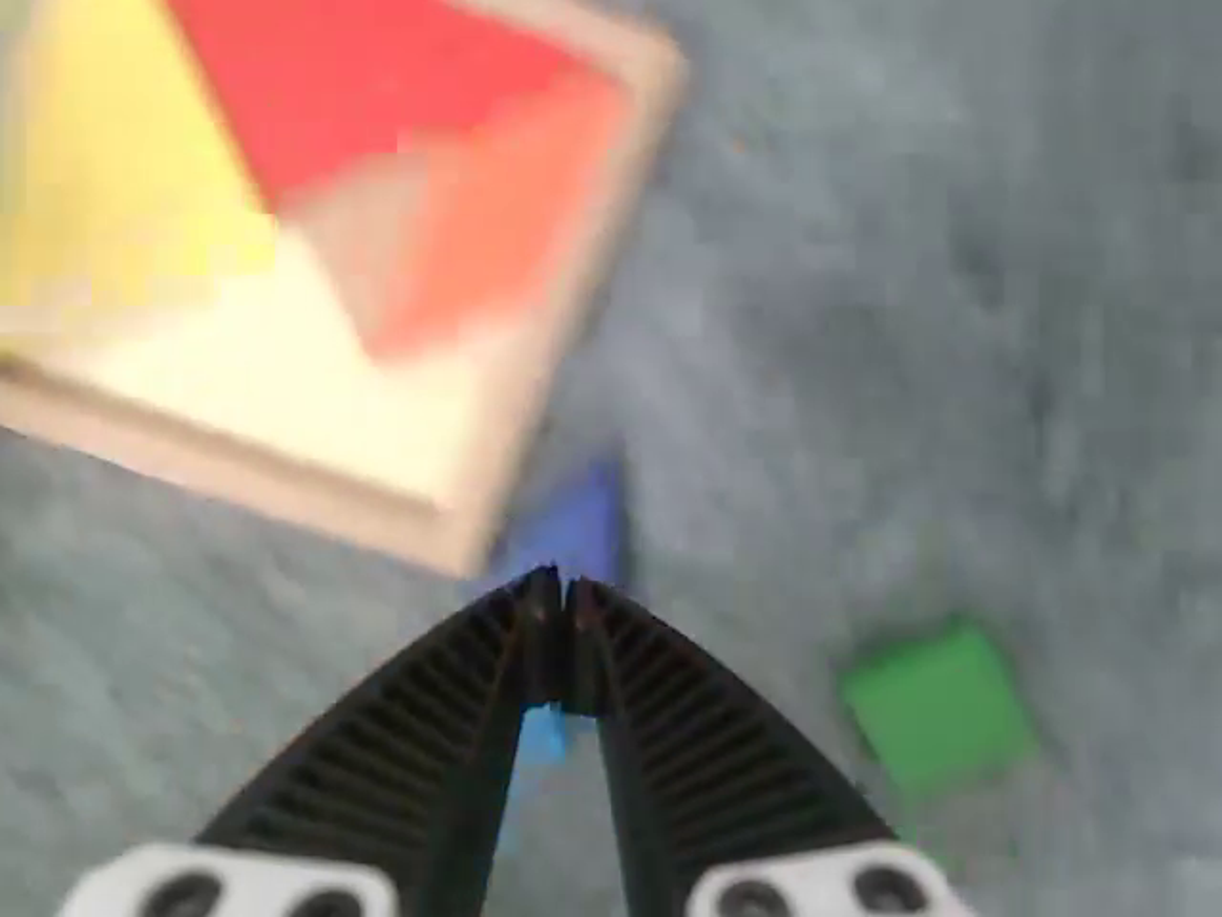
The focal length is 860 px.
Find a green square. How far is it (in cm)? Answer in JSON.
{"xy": [940, 703], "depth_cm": 20.3}
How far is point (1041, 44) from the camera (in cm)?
17.1
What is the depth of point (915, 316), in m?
0.185
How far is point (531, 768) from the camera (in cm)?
21.3
